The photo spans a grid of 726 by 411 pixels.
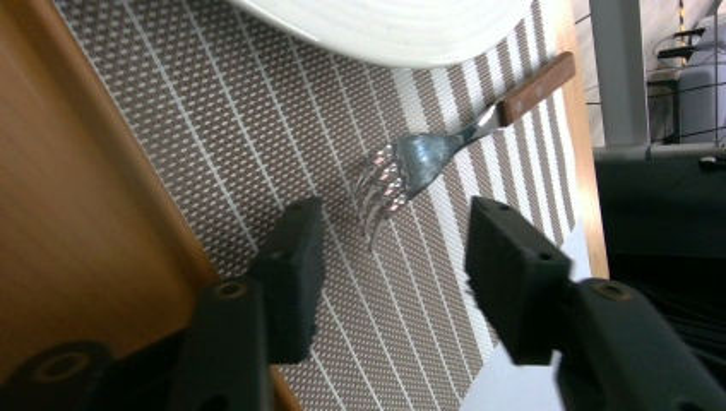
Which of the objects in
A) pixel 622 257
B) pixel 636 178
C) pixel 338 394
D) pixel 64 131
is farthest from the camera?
pixel 636 178

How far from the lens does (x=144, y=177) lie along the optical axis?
0.246 ft

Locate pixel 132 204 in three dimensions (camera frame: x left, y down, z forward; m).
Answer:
(0.048, 0.000, 0.078)

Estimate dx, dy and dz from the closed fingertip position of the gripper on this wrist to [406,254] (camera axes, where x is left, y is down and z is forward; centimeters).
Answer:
(-0.9, 1.1, 3.6)

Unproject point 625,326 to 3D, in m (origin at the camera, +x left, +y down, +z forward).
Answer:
(-0.041, 0.018, 0.056)

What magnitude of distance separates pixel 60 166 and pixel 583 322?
0.325ft

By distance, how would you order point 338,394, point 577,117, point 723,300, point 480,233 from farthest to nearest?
point 723,300 > point 577,117 > point 338,394 > point 480,233

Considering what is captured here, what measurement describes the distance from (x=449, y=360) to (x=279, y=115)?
0.137m

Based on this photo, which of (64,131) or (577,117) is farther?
(577,117)

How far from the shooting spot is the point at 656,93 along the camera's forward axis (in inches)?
138.87

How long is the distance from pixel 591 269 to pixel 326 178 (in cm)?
30.1

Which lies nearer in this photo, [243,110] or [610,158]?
[243,110]

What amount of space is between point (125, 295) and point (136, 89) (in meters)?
0.045

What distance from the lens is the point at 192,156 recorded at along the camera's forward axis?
90mm

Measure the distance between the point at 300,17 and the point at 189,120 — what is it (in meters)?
0.039

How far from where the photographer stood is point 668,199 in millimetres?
1707

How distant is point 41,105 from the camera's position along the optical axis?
0.224ft

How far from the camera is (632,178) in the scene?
1.844 meters

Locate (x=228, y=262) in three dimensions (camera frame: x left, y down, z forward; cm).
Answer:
(3.6, 1.5, 9.9)

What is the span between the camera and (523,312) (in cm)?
7.4

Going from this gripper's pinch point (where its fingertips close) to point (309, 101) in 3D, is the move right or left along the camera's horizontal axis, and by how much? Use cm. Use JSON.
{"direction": "left", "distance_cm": 2.5}

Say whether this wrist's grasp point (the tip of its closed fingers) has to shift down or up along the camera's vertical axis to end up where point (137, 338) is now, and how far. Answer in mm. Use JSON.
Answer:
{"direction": "down", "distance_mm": 21}

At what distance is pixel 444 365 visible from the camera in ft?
0.566

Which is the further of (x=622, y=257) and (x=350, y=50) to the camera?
(x=622, y=257)

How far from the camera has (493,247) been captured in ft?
0.282

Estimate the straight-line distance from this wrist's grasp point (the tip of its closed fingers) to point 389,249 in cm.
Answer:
3.0

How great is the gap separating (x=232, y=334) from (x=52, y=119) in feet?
0.180
